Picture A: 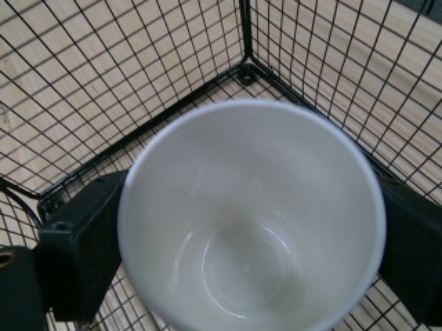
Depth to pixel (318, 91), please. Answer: around 228 mm
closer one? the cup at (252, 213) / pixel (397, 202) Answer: pixel (397, 202)
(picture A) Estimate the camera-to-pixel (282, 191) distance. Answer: around 111 mm
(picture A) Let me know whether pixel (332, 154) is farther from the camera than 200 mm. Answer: no
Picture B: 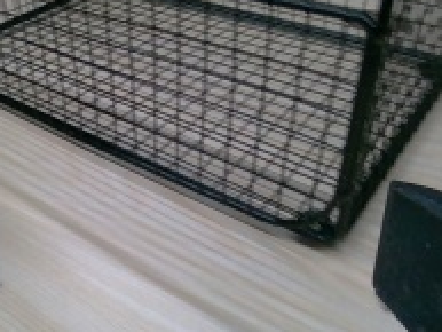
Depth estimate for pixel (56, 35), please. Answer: around 395 mm
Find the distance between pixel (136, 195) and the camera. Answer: around 247 mm
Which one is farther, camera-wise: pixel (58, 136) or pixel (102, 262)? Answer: pixel (58, 136)
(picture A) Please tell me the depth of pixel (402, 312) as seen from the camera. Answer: around 159 mm
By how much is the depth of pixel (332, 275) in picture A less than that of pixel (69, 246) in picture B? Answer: 127 mm
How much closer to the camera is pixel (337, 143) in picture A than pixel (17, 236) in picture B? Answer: 132 mm
